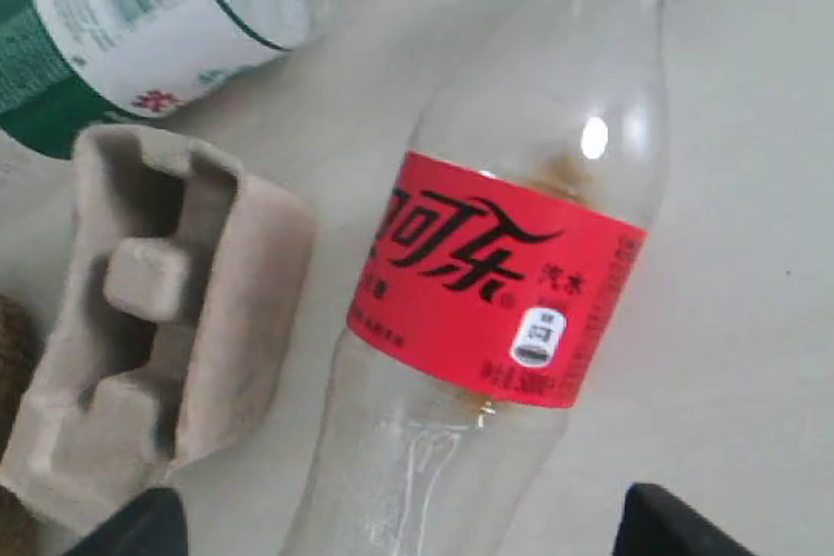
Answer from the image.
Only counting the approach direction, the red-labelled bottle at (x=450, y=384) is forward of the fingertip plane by 5 centimeters.
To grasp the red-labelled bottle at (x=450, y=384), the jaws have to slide right.
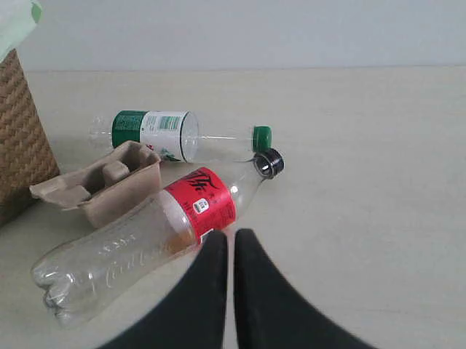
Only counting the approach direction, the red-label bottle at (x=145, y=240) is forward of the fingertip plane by 16 centimeters.
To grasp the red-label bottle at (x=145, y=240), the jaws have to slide left.
